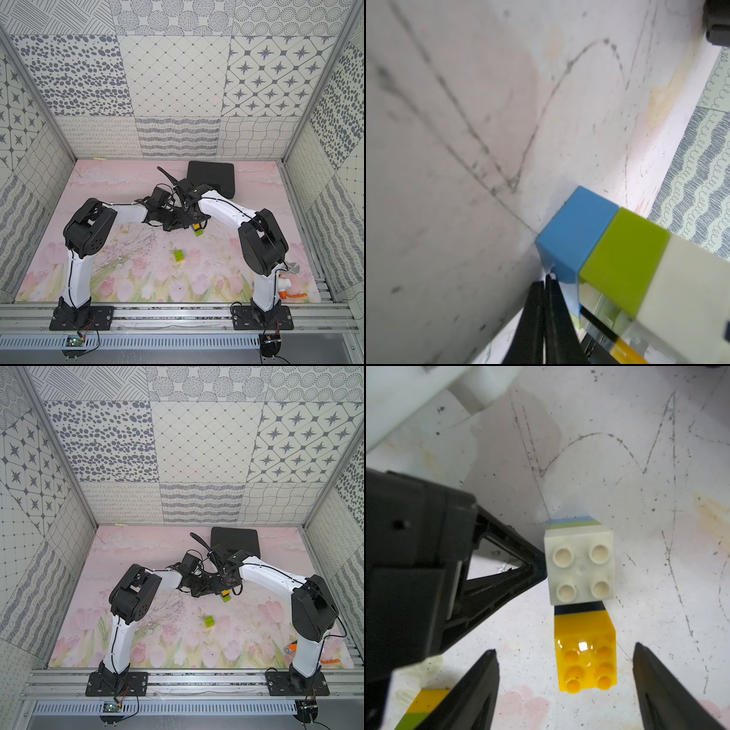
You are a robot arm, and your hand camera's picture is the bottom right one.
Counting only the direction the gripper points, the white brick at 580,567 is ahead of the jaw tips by 2 centimetres.
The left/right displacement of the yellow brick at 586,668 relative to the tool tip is 1 centimetre right.
